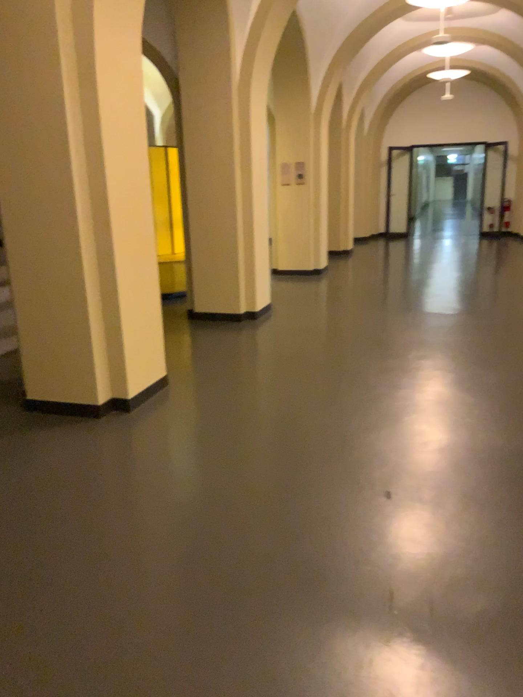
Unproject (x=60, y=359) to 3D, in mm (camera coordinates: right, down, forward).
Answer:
(-1257, 116, 3666)

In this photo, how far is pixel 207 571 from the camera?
2176 millimetres

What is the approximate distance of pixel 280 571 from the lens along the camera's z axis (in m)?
2.17

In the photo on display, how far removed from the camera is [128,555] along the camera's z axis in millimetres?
2281

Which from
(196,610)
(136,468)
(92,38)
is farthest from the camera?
(92,38)

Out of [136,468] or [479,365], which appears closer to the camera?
[136,468]

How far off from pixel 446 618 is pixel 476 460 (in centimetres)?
124

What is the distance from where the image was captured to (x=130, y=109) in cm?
350

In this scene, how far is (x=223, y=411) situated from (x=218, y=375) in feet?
2.32

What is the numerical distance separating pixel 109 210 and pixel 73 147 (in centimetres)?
40

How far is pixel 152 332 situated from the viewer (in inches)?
163

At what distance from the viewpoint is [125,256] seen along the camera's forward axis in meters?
3.70

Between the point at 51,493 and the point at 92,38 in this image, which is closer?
the point at 51,493

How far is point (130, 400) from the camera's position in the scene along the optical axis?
3.90 meters

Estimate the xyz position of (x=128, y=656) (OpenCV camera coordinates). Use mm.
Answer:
(-406, 969, 1795)

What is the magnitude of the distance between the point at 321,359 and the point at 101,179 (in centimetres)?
221

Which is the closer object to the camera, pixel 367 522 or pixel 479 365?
pixel 367 522

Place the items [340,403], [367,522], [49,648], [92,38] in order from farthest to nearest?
[340,403] → [92,38] → [367,522] → [49,648]

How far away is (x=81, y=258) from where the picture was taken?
3.46 m

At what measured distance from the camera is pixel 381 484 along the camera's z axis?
278cm

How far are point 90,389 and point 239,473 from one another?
50.8 inches

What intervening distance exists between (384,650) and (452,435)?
68.0 inches

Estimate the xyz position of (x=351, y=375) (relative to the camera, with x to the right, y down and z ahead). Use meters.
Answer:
(0.67, 0.26, 4.32)
